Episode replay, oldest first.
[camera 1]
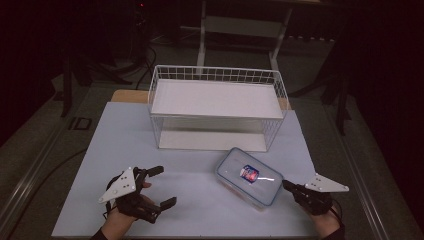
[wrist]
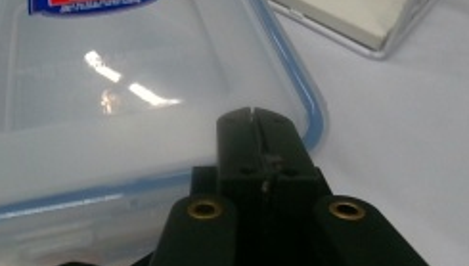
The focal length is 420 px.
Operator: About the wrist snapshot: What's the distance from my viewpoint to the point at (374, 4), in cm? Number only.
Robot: 25.8
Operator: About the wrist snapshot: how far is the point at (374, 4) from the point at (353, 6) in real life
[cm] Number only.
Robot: 1.4
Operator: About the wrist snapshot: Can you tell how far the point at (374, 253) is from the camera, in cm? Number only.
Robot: 6.3
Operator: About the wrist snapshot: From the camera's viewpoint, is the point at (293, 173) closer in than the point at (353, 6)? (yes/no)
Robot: yes
